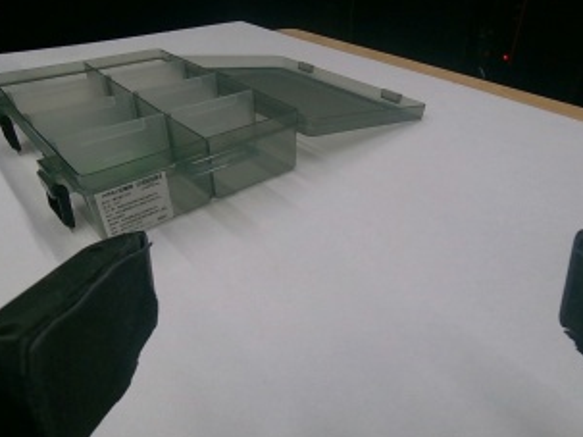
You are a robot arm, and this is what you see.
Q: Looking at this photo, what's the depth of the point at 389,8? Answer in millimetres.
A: Approximately 1416mm.
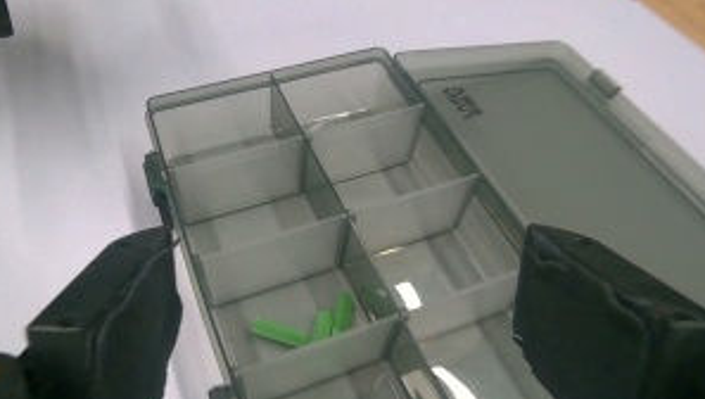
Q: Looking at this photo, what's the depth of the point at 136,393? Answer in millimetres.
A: Approximately 72mm.
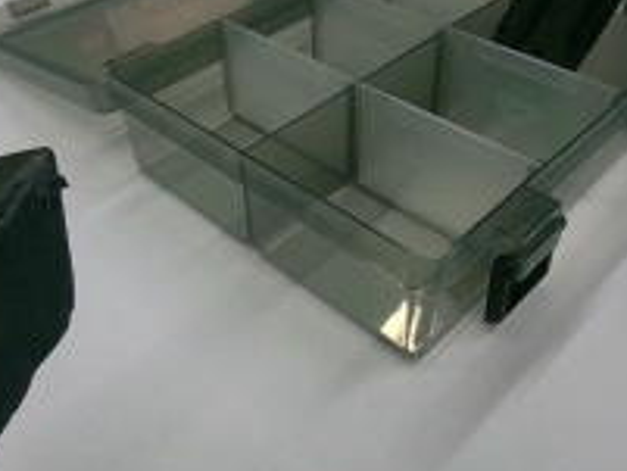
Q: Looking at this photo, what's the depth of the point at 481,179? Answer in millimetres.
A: Approximately 194mm.
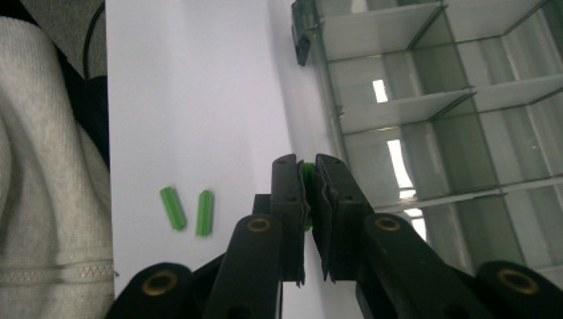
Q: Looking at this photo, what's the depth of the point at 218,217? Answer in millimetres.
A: Approximately 166mm.
